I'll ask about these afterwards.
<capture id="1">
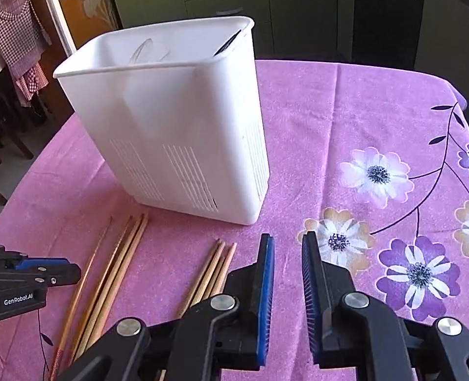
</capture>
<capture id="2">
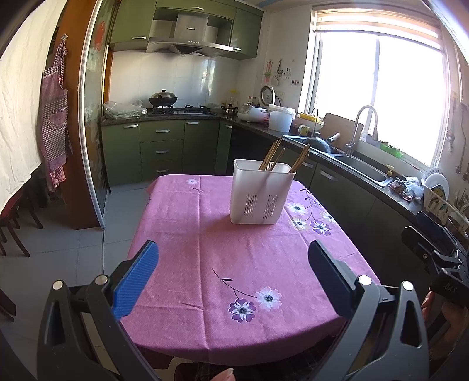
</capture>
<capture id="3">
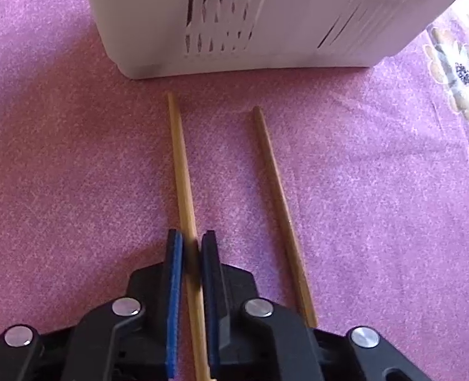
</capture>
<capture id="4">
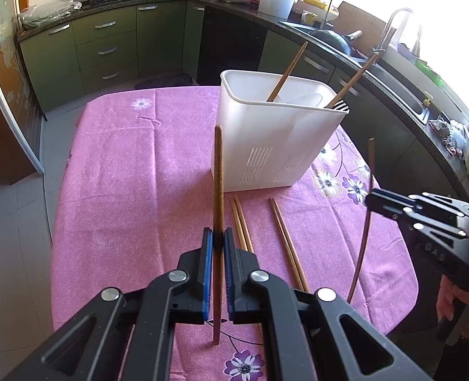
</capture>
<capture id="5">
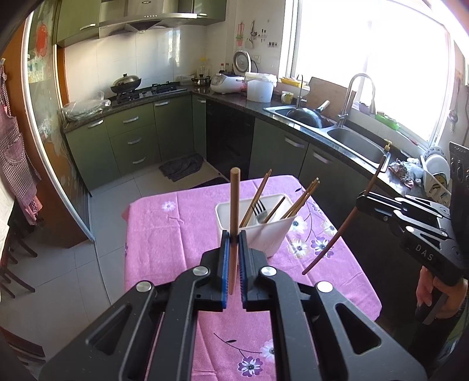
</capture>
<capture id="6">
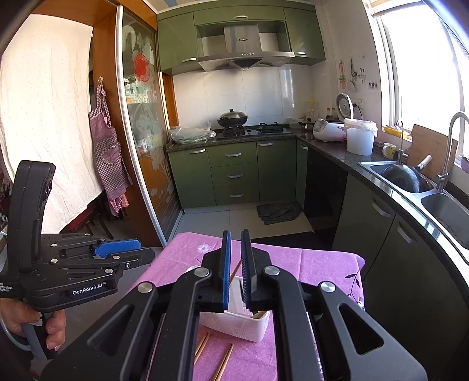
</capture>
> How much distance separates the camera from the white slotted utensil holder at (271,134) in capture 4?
Roughly 21.7 centimetres
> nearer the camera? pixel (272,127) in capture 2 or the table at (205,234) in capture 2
The table at (205,234) in capture 2
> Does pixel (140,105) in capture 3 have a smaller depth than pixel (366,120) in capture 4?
Yes
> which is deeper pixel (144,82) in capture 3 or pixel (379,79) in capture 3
Pixel (379,79) in capture 3
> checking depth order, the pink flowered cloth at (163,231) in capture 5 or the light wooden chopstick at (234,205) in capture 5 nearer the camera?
The light wooden chopstick
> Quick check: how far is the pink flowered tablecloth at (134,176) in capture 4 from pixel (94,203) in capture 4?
Roughly 7.4 centimetres
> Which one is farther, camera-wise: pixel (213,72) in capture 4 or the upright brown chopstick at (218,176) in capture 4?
Pixel (213,72) in capture 4
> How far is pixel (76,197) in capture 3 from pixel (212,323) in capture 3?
Roughly 8.0 centimetres
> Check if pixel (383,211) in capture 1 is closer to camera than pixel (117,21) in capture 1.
Yes
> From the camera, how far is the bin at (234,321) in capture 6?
Roughly 21.0 centimetres
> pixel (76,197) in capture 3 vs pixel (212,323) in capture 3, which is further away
Pixel (76,197) in capture 3
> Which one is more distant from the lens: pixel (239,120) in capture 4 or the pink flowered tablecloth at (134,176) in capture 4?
The pink flowered tablecloth at (134,176) in capture 4
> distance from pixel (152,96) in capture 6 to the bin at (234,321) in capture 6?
Roughly 180.1 centimetres
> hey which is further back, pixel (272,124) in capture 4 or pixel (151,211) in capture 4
Pixel (151,211) in capture 4
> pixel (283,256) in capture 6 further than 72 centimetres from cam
No
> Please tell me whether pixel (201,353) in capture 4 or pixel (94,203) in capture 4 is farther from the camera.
Pixel (94,203) in capture 4
